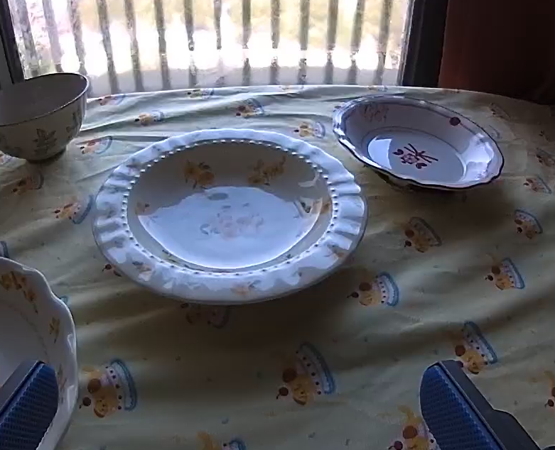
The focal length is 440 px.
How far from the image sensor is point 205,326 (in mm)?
269

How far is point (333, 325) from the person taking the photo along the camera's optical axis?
10.73 inches

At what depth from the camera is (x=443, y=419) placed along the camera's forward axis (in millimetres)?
94

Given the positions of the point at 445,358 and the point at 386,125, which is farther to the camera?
the point at 386,125

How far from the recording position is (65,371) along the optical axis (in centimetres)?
20.4

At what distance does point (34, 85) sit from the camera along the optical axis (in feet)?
1.38

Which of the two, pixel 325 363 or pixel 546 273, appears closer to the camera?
pixel 325 363

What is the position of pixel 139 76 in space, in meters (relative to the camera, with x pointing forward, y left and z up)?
(0.722, 0.241, 0.268)

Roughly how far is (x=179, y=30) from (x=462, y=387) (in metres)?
0.72

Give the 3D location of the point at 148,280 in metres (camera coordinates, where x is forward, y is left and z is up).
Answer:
(0.255, 0.077, -0.033)

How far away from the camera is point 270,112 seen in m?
0.50

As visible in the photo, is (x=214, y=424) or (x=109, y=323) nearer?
(x=214, y=424)

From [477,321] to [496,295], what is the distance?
0.110ft

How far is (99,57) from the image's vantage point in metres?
0.69

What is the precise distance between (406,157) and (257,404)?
0.29 meters

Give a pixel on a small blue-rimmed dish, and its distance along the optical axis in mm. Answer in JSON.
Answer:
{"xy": [416, 154], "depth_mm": 432}

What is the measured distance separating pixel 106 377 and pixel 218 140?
0.752ft

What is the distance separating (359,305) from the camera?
0.29 meters

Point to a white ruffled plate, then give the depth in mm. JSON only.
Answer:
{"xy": [231, 214], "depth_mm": 346}
